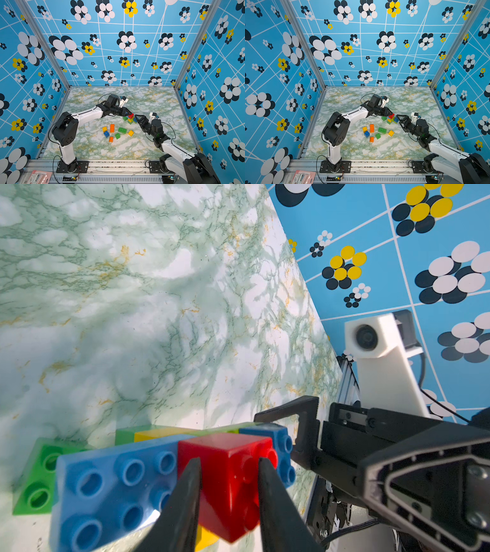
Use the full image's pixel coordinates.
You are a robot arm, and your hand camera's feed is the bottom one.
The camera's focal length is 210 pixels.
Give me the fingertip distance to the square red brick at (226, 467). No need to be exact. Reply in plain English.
From the end effector fingertips to the square red brick at (226, 467) it is 1 cm.
